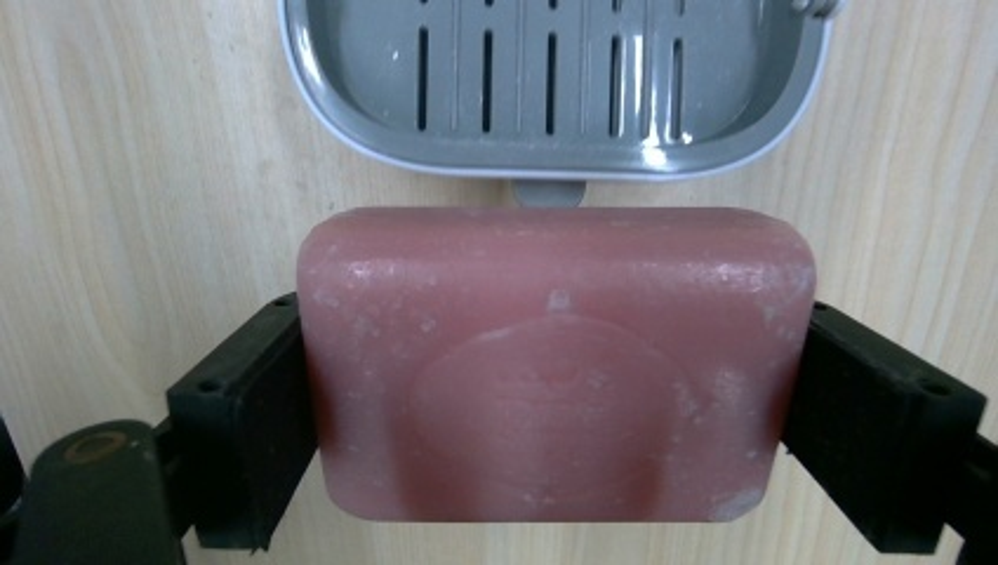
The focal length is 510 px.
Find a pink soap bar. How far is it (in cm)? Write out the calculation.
Location: (551, 349)
Edge pixels: (309, 366), (796, 366)
Size in the image = 796 - 309 = 487 px
True size ≈ 6.9 cm
Distance from the camera = focal length * true size / size in the image = 510 * 6.9 / 487 = 7.2 cm
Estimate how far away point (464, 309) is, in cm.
6.7
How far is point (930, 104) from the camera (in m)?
0.174
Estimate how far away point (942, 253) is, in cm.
19.3
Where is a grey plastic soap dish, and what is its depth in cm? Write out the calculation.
Location: (514, 88)
Edge pixels: (302, 90), (810, 90)
Size in the image = 810 - 302 = 508 px
True size ≈ 12.0 cm
Distance from the camera = focal length * true size / size in the image = 510 * 12.0 / 508 = 12.0 cm
